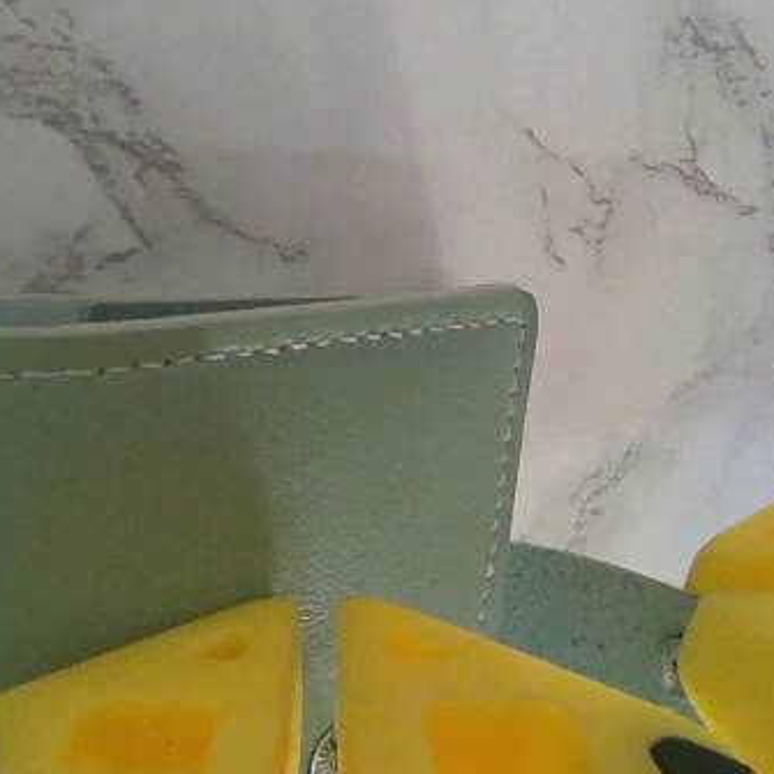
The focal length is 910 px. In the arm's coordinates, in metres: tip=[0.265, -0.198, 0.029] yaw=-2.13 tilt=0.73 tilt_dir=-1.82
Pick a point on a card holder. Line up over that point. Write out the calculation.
Card holder: at (172, 484)
Going straight down, the gripper lands at: (206, 566)
Gap right in the picture ≈ -0.016 m
Gap up in the picture ≈ 0.024 m
Picture right, in the arm's axes = (cos(yaw), sin(yaw)) = (cos(-2.13), sin(-2.13)) = (-0.531, -0.848)
Picture up, in the arm's axes = (-sin(yaw), cos(yaw)) = (0.848, -0.531)
Move = gap right × picture right + gap up × picture up = -0.016 × (-0.531, -0.848) + 0.024 × (0.848, -0.531) = (0.029, 0.001) m
Target = tip + move = (0.265, -0.198) + (0.029, 0.001) = (0.294, -0.197) m
Distance to move = √(0.029² + 0.001²) = 0.029 m
Lined up to begin with (within 0.02 m)? 0.029 ≥ 0.02, so no
